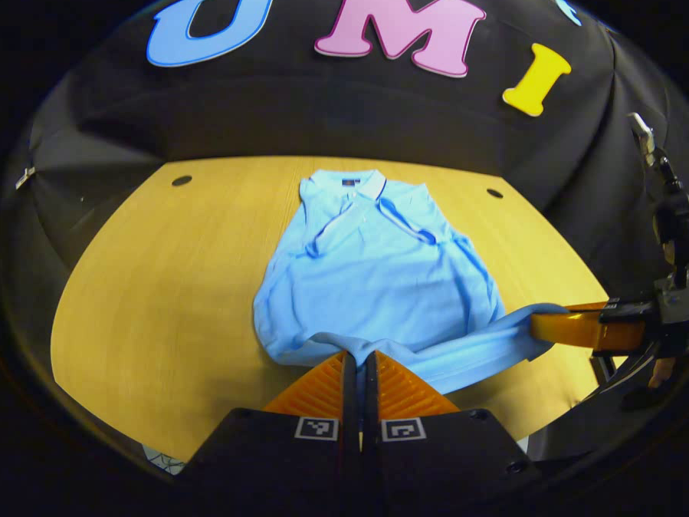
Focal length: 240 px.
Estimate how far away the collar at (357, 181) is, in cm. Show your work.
Actual size ≈ 15.9 cm
Edge pixels: (312, 175), (384, 186)
Size in the image = √((384 - 312)² + (186 - 175)²) = 73 px
Distance = focal length · actual size / size in the image = 240 · 15.9 / 73 = 52.3 cm
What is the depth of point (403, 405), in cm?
7.8
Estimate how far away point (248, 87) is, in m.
0.384
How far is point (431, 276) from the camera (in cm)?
33.7
